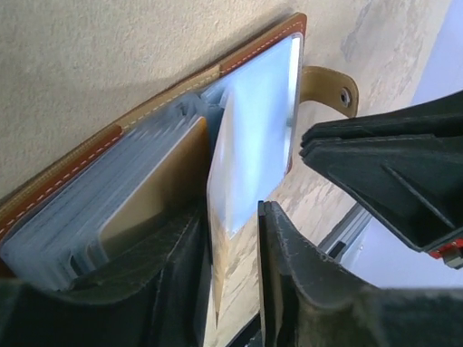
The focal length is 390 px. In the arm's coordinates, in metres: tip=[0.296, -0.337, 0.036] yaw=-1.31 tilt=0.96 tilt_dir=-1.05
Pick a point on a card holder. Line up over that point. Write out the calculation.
Card holder: pixel (327, 87)
Spot straight below the gripper: (178, 176)
Error right in the image ≈ 0.101 m
Error up in the image ≈ 0.003 m
Image right, in the arm's axes = (cos(yaw), sin(yaw)) = (cos(-1.31), sin(-1.31)) = (0.258, -0.966)
Image up, in the arm's axes = (-sin(yaw), cos(yaw)) = (0.966, 0.258)
Move = error right · image right + error up · image up = 0.101 · (0.258, -0.966) + 0.003 · (0.966, 0.258) = (0.029, -0.097) m
Goal = tip + move = (0.296, -0.337) + (0.029, -0.097) = (0.325, -0.434) m
Length of the move = √(0.029² + (-0.097)²) = 0.101 m
Lined up to begin with (within 0.02 m)? 0.101 ≥ 0.02, so no
